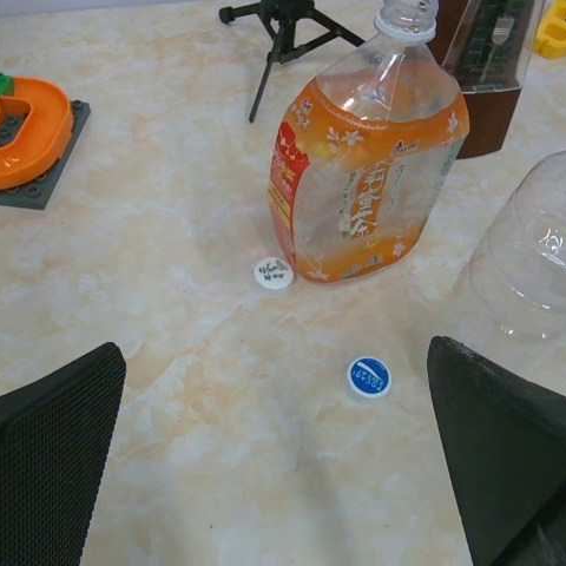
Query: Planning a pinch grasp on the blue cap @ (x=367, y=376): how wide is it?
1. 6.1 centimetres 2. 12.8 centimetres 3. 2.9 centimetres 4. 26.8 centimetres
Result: 3
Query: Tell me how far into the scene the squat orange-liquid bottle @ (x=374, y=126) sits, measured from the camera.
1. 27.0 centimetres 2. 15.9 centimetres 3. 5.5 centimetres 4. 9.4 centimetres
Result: 1
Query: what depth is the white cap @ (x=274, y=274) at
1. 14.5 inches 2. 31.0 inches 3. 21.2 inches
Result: 1
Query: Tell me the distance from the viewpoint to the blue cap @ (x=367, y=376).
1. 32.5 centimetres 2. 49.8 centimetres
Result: 1
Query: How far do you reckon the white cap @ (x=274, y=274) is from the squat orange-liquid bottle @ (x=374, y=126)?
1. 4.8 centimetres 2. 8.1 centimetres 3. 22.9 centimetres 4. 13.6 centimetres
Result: 4
